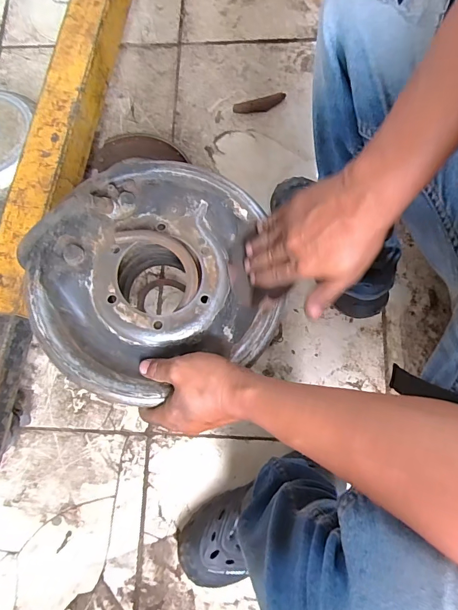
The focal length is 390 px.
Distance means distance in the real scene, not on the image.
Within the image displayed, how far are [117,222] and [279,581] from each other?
0.381 m

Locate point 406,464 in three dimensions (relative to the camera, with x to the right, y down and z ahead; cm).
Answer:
(11.1, 10.0, 24.2)

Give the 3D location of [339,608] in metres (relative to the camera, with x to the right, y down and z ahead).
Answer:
(0.064, 0.175, 0.225)

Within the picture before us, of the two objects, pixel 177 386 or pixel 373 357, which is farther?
pixel 373 357

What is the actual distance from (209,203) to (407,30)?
0.246m

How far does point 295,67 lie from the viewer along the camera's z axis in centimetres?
80.7

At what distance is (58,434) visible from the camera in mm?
670

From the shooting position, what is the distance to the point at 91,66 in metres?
0.635

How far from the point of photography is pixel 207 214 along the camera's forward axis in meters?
0.457

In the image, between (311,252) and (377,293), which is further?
(377,293)

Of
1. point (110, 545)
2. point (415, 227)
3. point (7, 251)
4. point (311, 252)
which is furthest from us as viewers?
point (110, 545)

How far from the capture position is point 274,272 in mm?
397

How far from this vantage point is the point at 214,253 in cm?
43.4

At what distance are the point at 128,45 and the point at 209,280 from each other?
0.699 meters

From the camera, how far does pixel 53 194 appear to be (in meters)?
0.590

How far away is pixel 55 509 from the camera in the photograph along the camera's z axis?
645mm

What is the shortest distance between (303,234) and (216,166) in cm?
48.6

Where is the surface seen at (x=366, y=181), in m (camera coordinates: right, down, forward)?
(0.105, -0.094, 0.299)

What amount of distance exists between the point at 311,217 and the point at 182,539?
20.69 inches

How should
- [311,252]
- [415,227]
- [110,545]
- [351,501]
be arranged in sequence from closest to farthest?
[351,501]
[311,252]
[415,227]
[110,545]

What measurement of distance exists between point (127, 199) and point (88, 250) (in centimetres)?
7.1

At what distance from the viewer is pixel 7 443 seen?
57.7 cm

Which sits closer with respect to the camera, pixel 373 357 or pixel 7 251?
pixel 7 251
